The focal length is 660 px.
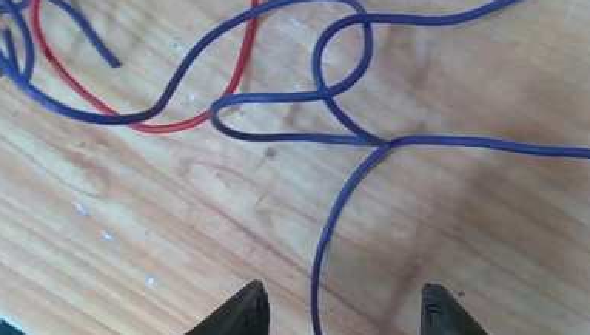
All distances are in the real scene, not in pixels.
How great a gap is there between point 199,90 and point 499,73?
0.072 metres

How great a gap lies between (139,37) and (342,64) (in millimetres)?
52

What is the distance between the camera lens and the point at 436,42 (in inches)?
5.74

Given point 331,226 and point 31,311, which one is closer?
point 331,226

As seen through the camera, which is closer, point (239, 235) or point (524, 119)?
point (524, 119)

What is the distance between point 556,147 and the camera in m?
0.141

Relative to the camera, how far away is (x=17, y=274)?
0.198 metres

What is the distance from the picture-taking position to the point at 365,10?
15.0cm

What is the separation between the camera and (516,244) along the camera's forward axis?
148mm

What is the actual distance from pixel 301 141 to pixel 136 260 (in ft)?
0.192

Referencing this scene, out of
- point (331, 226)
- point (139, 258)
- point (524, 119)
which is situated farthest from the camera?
point (139, 258)

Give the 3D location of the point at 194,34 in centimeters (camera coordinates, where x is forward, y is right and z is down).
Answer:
(16.5, -2.3, -3.1)

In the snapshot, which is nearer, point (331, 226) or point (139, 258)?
point (331, 226)

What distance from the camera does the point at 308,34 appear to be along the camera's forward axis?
0.509ft

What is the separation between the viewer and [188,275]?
179mm

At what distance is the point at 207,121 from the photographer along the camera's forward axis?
0.168m

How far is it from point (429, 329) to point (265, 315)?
34 millimetres

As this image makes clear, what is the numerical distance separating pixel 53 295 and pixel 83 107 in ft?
0.185

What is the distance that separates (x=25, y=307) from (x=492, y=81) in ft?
0.480

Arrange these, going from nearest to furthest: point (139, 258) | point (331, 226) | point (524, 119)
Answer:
point (524, 119) → point (331, 226) → point (139, 258)

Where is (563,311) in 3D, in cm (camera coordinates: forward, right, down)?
(14.8, 6.3, 3.4)

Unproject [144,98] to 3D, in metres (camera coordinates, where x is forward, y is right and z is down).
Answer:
(0.173, -0.037, -0.017)

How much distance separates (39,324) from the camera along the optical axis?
19.9 cm
